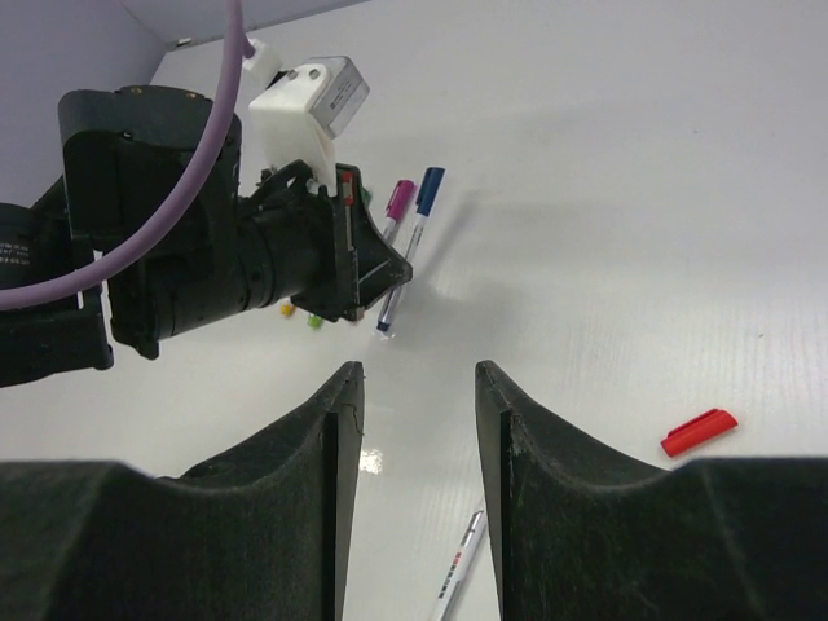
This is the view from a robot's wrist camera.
1. In a coordinate system for this image where y increases upward, would the magenta-capped pen near (404, 193) get a higher y value than the red cap near (714, 421)?
Yes.
2. Suppose the red cap near (714, 421) stays put and the blue pen near (432, 180) gets nudged toward it. Seen from the camera, does the blue pen near (432, 180) slide right or left?
Right.
3. With image x growing to the right, if the target is the red cap near (714, 421) and the gripper is at the blue pen near (432, 180), is the error (target x minus gripper x) negative or positive?
Positive.
4. Would the red cap near (714, 421) need a longer hook than the blue pen near (432, 180) to pull it in to the camera?
No.
